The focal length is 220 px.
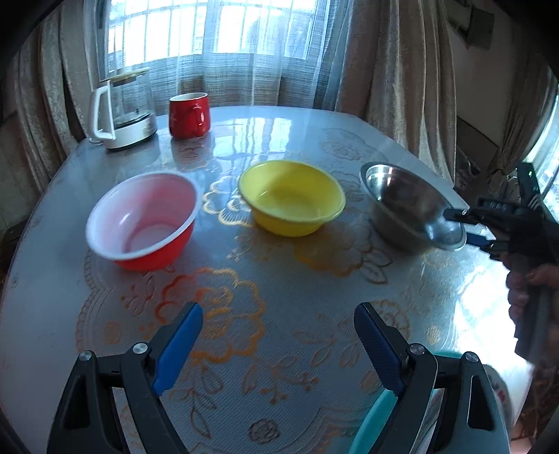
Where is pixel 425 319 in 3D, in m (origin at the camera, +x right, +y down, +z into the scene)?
(0.158, 0.080, 0.178)

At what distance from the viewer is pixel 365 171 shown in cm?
24.8

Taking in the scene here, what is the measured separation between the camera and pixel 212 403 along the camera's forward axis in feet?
0.378

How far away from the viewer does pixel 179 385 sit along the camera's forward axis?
11.9cm

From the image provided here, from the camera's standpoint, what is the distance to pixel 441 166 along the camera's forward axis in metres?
1.003

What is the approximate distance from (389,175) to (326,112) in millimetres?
523

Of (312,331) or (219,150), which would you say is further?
(219,150)

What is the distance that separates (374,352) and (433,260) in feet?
0.759

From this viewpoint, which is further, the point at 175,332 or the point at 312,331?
the point at 312,331

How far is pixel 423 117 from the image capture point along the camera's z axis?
2.362 feet

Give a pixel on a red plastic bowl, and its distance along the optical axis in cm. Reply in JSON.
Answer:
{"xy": [143, 224], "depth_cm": 20.4}

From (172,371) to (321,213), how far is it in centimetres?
21.6

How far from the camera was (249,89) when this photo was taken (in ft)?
2.271

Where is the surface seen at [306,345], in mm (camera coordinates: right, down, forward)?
(23, 80, 155)

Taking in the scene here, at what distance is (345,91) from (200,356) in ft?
3.374

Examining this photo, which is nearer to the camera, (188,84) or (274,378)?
(274,378)

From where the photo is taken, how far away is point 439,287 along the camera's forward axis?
20.7 cm

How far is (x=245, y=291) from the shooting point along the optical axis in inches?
7.09
